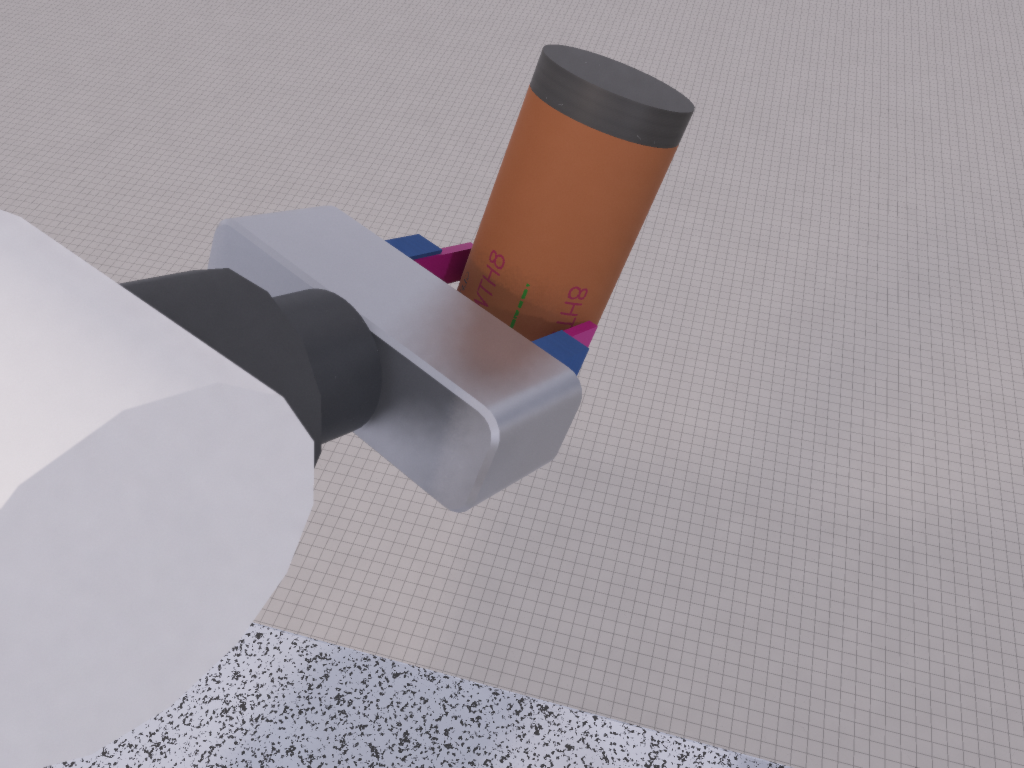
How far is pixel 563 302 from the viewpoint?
393 millimetres

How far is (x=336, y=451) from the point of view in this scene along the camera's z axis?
1.838 meters

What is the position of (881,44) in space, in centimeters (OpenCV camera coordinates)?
(117.8, -108.2, 294.5)

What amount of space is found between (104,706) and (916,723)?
5.014 ft

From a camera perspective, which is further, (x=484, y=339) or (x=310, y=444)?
(x=484, y=339)

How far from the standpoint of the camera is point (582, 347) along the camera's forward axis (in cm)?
37.8

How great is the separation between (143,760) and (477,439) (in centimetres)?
39.4

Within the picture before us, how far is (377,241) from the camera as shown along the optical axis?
1.208ft

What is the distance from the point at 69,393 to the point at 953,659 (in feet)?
5.444

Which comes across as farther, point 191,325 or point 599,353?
point 599,353

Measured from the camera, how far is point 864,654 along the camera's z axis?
61.17 inches

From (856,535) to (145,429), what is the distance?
1.701m

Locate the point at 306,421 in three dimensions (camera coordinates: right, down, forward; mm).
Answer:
(-60, 11, 268)

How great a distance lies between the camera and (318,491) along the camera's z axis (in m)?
1.773

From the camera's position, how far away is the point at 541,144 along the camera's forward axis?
0.366 m

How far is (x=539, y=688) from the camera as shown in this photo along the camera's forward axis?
4.959ft

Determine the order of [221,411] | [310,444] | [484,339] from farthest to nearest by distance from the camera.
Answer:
[484,339] → [310,444] → [221,411]

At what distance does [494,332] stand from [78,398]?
6.86 inches

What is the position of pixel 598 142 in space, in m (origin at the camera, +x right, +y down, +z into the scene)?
(0.033, -0.093, 0.356)

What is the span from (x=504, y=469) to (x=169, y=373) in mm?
137

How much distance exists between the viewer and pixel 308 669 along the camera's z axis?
596mm

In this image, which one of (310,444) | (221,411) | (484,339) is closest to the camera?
(221,411)

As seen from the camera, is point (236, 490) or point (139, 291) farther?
point (139, 291)
